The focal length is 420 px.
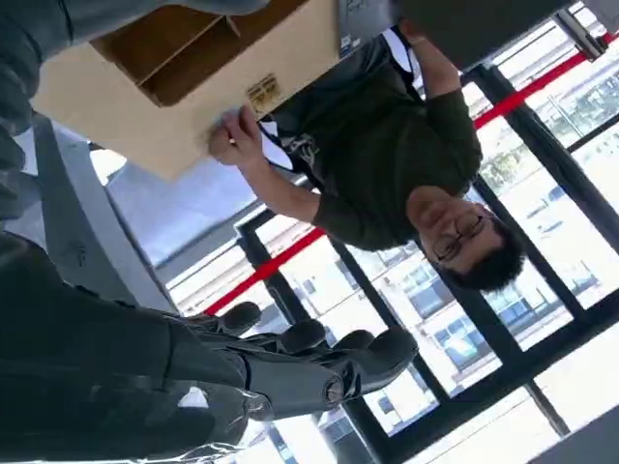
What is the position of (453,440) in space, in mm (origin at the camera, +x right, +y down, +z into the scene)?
(1084, 1578, 3145)

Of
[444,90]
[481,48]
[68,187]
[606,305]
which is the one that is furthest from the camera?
[606,305]

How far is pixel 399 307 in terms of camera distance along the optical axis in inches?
132.07

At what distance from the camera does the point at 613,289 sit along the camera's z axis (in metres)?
3.045

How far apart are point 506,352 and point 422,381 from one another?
66.3 centimetres

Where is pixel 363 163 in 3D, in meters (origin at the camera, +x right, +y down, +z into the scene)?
(0.135, -0.173, 1.068)

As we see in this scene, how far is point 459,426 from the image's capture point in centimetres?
313.5

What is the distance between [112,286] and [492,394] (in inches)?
113.94

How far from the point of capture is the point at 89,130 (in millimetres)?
546

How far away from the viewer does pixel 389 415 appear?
320.8 centimetres

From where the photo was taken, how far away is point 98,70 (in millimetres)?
469

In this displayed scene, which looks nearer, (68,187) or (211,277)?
(68,187)

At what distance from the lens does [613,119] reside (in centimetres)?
314.0

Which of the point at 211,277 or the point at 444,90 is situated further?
the point at 211,277

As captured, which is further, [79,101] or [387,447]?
[387,447]

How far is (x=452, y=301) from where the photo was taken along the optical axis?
10.841ft

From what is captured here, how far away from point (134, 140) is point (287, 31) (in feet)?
0.913

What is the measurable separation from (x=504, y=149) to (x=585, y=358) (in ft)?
5.466

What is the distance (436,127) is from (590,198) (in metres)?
2.709

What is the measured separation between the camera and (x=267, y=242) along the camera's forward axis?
3.650 meters

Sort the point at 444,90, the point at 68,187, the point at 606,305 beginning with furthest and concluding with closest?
the point at 606,305, the point at 68,187, the point at 444,90

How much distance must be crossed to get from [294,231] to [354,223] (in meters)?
2.622

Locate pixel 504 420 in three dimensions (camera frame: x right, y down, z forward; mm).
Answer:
(1457, 1410, 3116)
